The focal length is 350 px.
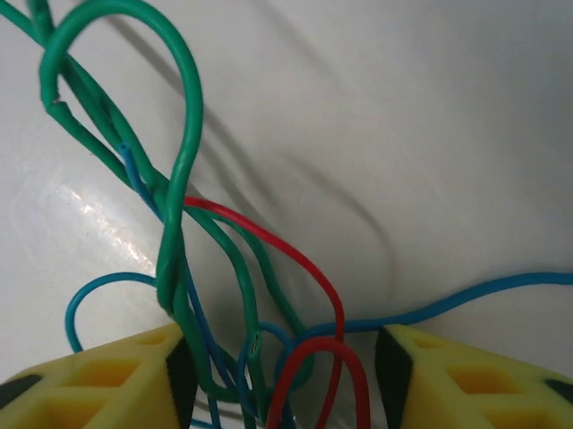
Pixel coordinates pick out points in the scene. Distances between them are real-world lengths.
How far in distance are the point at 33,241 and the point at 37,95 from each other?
4.2 cm

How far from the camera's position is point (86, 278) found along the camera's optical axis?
101 millimetres

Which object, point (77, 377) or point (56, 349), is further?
point (56, 349)

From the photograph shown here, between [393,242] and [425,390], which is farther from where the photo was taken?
[393,242]

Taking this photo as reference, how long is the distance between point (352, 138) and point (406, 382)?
0.194 feet

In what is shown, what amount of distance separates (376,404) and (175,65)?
110mm

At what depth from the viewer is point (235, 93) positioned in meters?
0.094

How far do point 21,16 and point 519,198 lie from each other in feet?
0.445

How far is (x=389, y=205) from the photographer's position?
0.094 m

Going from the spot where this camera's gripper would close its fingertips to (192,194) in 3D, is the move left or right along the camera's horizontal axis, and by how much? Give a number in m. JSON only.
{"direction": "left", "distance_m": 0.027}

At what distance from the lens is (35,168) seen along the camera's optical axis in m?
0.099

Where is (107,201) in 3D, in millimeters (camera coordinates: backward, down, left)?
(-99, -4, 50)

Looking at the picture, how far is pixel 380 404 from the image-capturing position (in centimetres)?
10.1

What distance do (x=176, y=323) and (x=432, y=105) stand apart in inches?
3.37

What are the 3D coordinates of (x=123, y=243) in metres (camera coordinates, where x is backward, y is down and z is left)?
(-0.100, 0.008, 0.046)

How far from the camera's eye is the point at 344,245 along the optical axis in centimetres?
9.5

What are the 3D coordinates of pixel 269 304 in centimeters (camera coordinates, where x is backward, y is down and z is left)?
(-9.9, 2.5, 0.4)

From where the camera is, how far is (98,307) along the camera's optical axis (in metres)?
0.102

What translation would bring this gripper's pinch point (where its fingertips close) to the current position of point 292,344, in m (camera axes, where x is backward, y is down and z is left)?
(-0.003, 0.002, -0.001)

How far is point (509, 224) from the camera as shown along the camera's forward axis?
92 mm

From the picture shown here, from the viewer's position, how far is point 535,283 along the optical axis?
3.60 inches

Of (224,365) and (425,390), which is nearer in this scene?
(425,390)

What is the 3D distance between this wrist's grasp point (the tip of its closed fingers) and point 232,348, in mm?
18

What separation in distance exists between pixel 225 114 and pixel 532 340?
10.3 centimetres
